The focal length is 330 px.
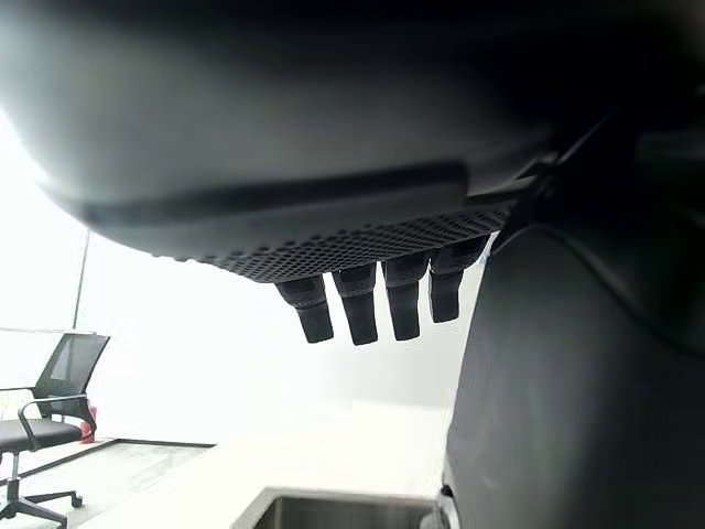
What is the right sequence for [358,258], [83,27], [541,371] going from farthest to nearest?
[358,258] → [541,371] → [83,27]

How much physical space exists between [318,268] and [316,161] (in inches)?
1.64

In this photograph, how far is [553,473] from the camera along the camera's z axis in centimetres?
6.1

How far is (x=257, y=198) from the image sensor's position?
0.181 ft

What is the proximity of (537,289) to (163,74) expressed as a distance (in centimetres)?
6.8

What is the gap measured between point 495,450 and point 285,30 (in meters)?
0.087

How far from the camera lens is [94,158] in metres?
0.048

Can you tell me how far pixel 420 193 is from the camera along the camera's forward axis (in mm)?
62

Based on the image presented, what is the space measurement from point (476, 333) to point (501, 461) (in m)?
0.028

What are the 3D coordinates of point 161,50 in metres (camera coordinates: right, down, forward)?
(-0.025, -0.028, 0.040)

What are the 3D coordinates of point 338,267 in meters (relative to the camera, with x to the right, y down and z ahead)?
(-0.008, -0.003, 0.094)

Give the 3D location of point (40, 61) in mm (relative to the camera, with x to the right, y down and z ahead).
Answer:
(-39, -26, 39)

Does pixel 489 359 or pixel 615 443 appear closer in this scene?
pixel 615 443

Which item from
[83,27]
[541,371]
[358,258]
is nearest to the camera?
[83,27]

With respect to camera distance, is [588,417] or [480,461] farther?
[480,461]

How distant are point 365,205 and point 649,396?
0.054 m

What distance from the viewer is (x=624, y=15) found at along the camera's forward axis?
0.046 metres

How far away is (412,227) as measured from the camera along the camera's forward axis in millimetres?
74

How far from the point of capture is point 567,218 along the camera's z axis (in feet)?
0.192

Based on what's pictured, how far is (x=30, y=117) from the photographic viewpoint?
0.043 metres

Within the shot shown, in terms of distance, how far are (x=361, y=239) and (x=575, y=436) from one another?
2.16 inches

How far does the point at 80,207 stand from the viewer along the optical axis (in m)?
0.053
